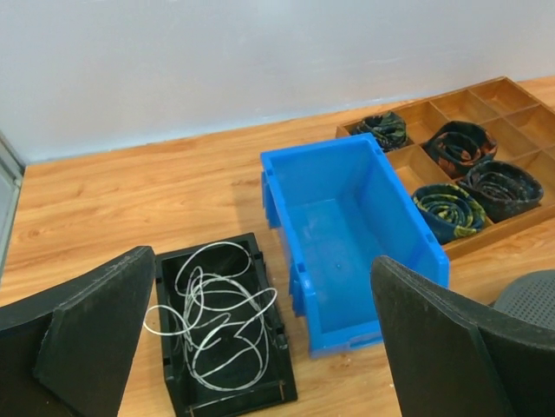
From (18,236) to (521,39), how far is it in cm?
91.3

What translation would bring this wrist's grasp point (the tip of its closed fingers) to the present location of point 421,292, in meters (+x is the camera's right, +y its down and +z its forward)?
(0.046, 0.003, -0.045)

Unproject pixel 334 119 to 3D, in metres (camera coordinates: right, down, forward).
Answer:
(0.103, -0.164, 0.697)

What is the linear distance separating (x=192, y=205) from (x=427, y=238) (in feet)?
1.111

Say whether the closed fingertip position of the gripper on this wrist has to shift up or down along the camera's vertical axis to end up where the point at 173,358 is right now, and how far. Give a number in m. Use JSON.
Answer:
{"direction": "down", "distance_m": 0.124}

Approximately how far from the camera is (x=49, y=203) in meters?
0.573

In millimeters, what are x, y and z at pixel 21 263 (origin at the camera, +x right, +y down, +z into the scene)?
(-360, 77, 506)

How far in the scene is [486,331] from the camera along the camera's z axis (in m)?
0.076

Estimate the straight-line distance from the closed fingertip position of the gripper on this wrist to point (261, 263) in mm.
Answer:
273

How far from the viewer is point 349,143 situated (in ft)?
1.621

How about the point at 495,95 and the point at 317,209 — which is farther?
the point at 495,95

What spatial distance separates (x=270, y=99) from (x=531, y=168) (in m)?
0.436

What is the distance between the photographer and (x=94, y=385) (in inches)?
3.88

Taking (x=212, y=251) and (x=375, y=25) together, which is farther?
(x=375, y=25)

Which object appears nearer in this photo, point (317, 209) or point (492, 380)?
point (492, 380)

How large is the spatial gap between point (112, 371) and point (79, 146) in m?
0.627

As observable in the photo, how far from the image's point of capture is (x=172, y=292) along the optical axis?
431mm

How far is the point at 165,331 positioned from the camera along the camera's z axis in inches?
14.52

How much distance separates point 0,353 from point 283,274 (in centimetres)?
44.6

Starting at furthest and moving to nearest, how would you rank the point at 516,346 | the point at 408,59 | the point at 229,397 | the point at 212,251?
the point at 408,59, the point at 212,251, the point at 229,397, the point at 516,346

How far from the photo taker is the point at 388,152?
0.575 meters

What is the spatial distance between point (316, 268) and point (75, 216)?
37.0 cm

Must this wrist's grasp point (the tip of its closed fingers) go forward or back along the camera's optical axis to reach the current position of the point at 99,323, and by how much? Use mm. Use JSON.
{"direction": "back", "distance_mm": 49}

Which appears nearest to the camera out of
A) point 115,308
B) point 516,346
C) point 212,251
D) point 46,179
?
point 516,346

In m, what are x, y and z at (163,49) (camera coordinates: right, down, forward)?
(-0.170, -0.235, 0.551)

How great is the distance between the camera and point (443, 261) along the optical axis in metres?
0.381

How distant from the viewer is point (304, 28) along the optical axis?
1.902 feet
